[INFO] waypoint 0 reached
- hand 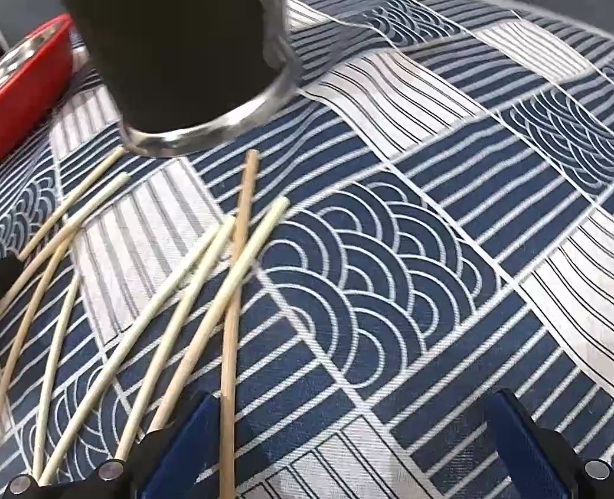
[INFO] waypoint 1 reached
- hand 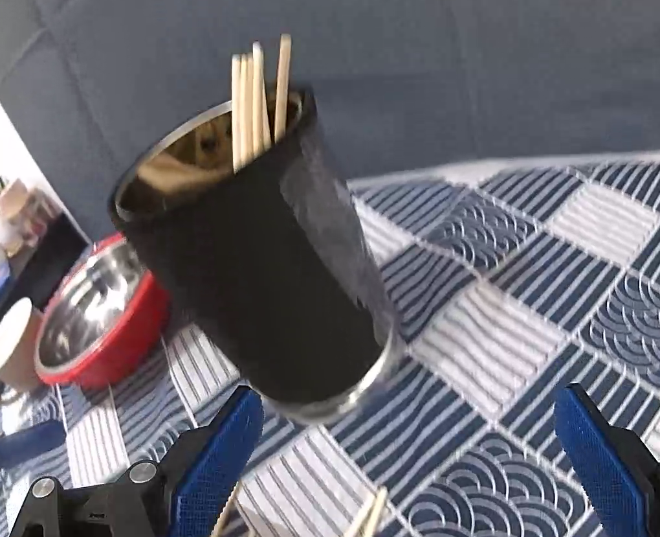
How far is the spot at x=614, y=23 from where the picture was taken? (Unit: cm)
20.8 centimeters
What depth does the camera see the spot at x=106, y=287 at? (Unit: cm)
38.5 centimeters
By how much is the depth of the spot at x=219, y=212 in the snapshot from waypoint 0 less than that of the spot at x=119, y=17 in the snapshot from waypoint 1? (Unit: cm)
13.6 centimeters
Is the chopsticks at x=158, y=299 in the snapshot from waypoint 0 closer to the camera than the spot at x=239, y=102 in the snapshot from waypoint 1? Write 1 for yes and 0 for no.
1
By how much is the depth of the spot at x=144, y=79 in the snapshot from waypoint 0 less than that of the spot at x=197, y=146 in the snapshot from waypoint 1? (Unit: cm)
6.6 centimeters
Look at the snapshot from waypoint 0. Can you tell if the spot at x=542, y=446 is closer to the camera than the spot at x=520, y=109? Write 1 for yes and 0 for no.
1
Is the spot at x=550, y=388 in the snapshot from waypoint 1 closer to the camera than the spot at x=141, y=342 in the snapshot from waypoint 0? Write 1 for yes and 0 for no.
0
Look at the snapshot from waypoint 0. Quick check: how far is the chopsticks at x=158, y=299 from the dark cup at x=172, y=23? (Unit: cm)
11.5 centimeters
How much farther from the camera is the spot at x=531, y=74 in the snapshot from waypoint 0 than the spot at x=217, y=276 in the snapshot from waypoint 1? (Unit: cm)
3.3 centimeters
